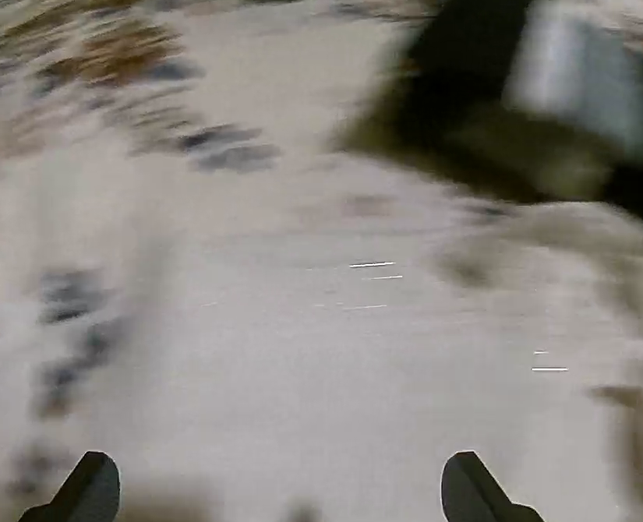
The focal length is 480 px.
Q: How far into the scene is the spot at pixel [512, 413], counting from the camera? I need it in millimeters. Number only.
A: 230
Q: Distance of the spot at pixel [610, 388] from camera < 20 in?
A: Yes
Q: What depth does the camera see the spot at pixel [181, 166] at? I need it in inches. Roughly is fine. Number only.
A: 14
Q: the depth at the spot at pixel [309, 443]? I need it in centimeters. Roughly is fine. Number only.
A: 22
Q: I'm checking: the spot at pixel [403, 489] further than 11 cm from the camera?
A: Yes
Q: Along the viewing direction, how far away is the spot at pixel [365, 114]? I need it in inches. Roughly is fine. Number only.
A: 16
